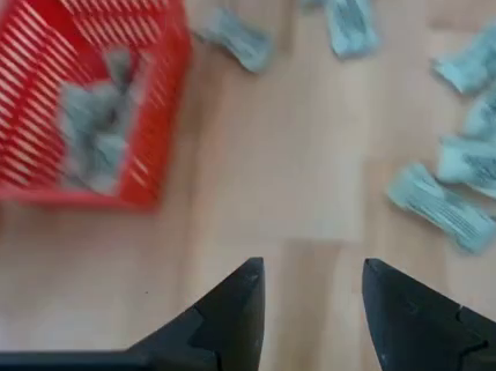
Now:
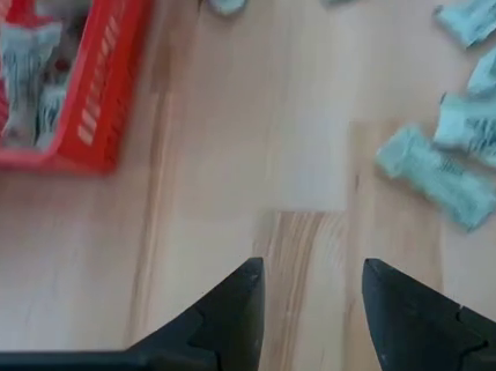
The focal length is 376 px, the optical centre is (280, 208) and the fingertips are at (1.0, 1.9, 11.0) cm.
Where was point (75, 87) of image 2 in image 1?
[134, 138]
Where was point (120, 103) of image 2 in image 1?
[162, 150]
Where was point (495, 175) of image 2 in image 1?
[492, 206]
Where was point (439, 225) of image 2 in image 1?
[444, 250]
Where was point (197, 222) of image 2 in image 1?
[229, 253]
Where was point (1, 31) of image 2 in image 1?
[63, 91]
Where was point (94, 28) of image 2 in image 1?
[143, 85]
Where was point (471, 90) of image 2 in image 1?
[466, 132]
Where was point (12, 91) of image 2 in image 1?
[73, 141]
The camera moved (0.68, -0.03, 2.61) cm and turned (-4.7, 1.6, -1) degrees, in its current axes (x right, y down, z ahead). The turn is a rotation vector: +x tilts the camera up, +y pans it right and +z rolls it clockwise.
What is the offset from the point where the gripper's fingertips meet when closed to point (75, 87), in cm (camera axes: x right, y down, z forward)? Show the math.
Match in image 1: (134, 138)
Lens distortion: small
With the camera's turn undone = (134, 138) rotated by (4.7, -1.6, 1) degrees = (120, 102)
Disparity in x = 120 − 75 = 45 px
Pixels from centre = 120 − 280 = -160 px
Depth = (focal length × move right − pixels from centre × move ahead) / disparity = (376 × 0.68 − (-160) × 2.61) / 45 = (255.68 − (-417.6)) / 45 = 673.28 / 45 = 15.0 cm
Right of the camera = (x − centre x) × depth / focal length = (75 − 280) × 15.0 / 376 = -8.2 cm
Down from the camera = (y − centre y) × depth / focal length = (87 − 208) × 15.0 / 376 = -4.8 cm
Offset = (right, down, depth) − fingertips = (-8.2, -4.8, 15.0) − (1.0, 1.9, 11.0) = (-9.2, -6.7, 4.0) cm
Is that point where the fingertips would close? no
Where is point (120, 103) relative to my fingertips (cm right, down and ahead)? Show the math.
Match in image 1: (162, 150)
Lens distortion: small
With the camera's turn undone = (162, 150) rotated by (4.7, -1.6, 1) degrees = (150, 115)
Disparity in x = 150 − 120 = 30 px
Pixels from centre = 150 − 280 = -130 px
Depth = (focal length × move right − pixels from centre × move ahead) / disparity = (376 × 0.68 − (-130) × 2.61) / 30 = (255.68 − (-339.3)) / 30 = 594.98 / 30 = 19.8 cm
Right of the camera = (x − centre x) × depth / focal length = (120 − 280) × 19.8 / 376 = -8.4 cm
Down from the camera = (y − centre y) × depth / focal length = (103 − 208) × 19.8 / 376 = -5.5 cm
Offset = (right, down, depth) − fingertips = (-8.4, -5.5, 19.8) − (1.0, 1.9, 11.0) = (-9.4, -7.4, 8.8) cm
Is that point where the fingertips would close? no
